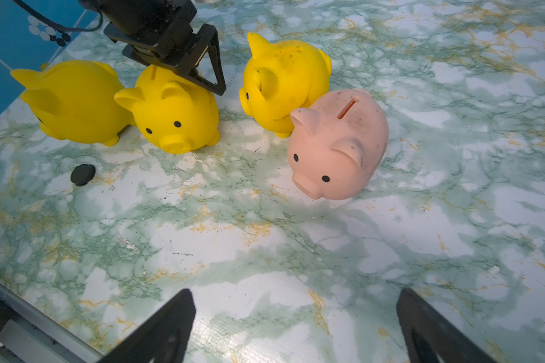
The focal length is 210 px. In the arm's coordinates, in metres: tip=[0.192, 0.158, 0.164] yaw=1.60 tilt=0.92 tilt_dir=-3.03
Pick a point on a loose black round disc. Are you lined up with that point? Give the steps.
Loose black round disc: at (82, 174)
Going straight down, the gripper lands at: (305, 294)
Offset right in the image ≈ -0.346 m
Offset up in the image ≈ 0.153 m
Image right, in the arm's axes = (cos(yaw), sin(yaw)) = (cos(1.60), sin(1.60)) = (-0.029, 1.000)
Image up, in the arm's axes = (-sin(yaw), cos(yaw)) = (-1.000, -0.029)
Move = offset right * image right + offset up * image up = -0.346 * (-0.029, 1.000) + 0.153 * (-1.000, -0.029) = (-0.143, -0.350) m
New position = tip + move = (0.192, 0.158) + (-0.143, -0.350) = (0.049, -0.192) m
Distance to move = sqrt((-0.143)^2 + (-0.350)^2) = 0.378 m
Lined up (within 0.02 m)? 0.378 >= 0.02, so no
